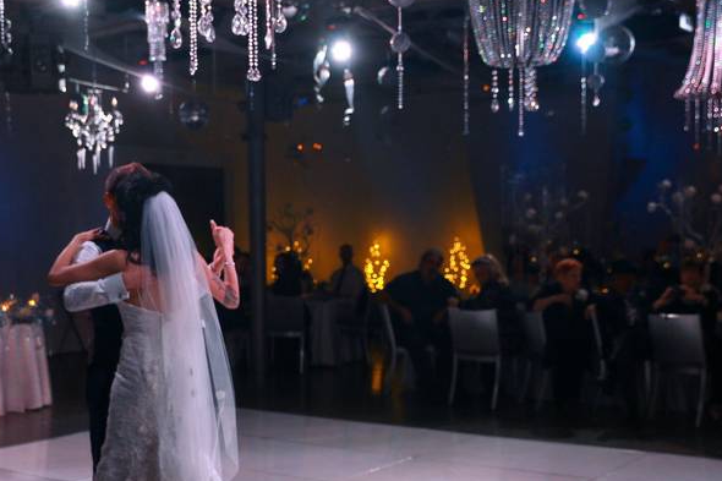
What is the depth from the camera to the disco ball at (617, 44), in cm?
739.1
